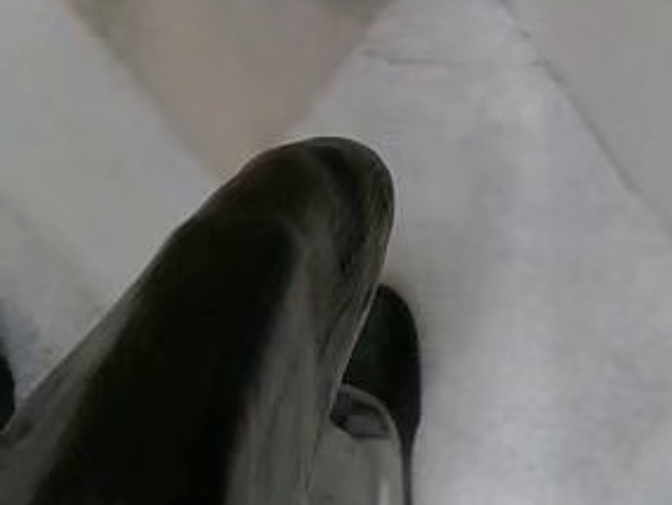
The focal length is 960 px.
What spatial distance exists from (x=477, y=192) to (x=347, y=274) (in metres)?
0.55

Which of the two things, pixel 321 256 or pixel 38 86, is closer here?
pixel 321 256

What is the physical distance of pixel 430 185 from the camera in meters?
0.64

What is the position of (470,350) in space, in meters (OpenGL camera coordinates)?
(0.091, -0.065, -0.646)

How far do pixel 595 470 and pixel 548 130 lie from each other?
0.761 ft

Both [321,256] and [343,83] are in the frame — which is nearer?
[321,256]

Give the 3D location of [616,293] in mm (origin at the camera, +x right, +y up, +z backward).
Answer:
(187, -29, -624)

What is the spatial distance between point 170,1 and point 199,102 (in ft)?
0.23

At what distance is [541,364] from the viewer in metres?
0.64

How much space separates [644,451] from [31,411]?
0.62 meters

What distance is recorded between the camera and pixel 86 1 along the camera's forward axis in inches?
25.83

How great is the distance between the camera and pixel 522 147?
2.039ft

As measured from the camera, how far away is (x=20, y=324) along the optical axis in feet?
2.27

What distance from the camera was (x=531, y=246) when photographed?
630 mm

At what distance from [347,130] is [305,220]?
0.56 metres

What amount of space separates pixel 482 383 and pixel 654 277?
0.14 meters

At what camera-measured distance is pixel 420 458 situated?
2.172 ft

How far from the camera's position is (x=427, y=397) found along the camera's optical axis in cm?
65.7

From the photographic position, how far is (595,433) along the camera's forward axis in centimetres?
63.9

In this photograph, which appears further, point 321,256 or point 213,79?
point 213,79

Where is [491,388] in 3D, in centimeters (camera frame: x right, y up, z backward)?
(10.6, -9.1, -64.7)
